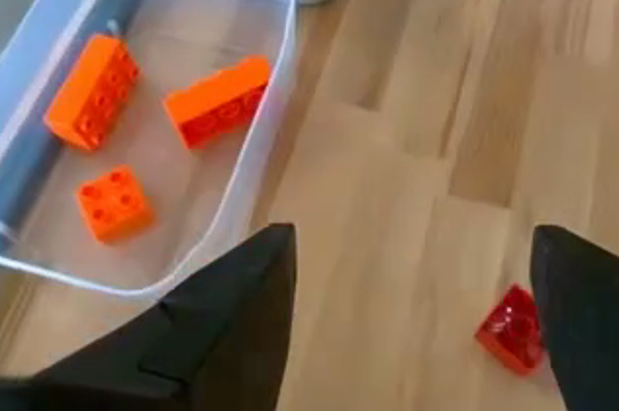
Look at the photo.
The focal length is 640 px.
Considering only the vertical axis of the image, is the orange brick seen at [98, 85] down or up from the small red block seen at [508, 333]?
Answer:
up
In this wrist-camera shot, is the orange brick seen at [98, 85] to the right or the left of the small red block seen at [508, 333]?
Answer:
left
Would you say the orange brick seen at [98, 85] is wider than 1.9 cm? Yes or no?
Answer:
yes
